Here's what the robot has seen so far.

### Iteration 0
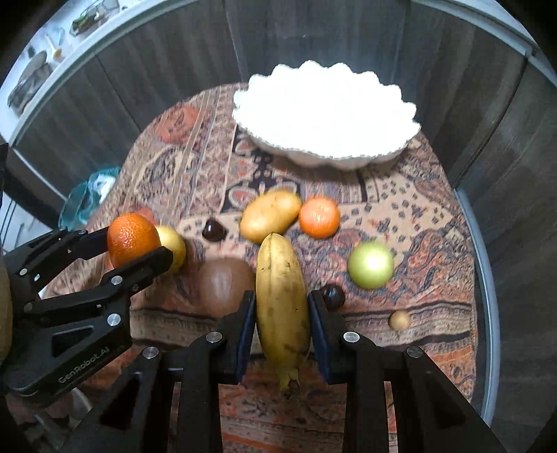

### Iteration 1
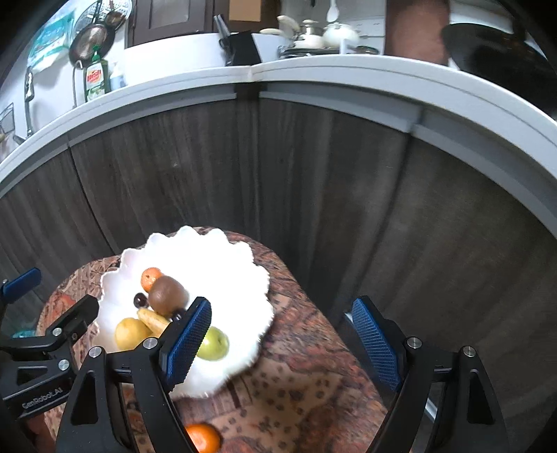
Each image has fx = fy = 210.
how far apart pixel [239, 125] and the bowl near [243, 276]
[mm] 349 mm
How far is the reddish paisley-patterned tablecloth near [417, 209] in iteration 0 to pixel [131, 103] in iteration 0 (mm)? 774 mm
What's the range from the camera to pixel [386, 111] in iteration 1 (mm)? 178 mm
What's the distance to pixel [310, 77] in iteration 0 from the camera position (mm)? 331 mm
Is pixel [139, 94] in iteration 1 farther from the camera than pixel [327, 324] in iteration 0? yes
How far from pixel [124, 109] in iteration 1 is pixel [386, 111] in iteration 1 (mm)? 454 mm
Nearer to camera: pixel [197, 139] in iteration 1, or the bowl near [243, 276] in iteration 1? the bowl near [243, 276] in iteration 1
